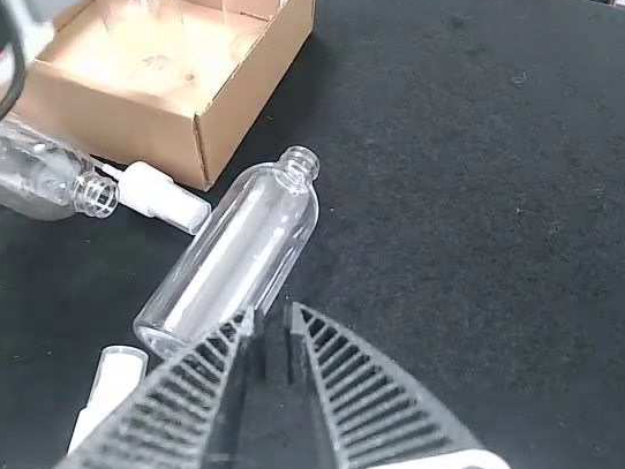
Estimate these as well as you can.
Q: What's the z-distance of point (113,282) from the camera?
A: 23.0 cm
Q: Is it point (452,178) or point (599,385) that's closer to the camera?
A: point (599,385)
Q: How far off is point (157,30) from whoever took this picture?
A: 33.1 cm
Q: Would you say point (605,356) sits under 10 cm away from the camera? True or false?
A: false
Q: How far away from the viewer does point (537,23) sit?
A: 35.1 cm
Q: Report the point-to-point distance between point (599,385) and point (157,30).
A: 31.0 cm
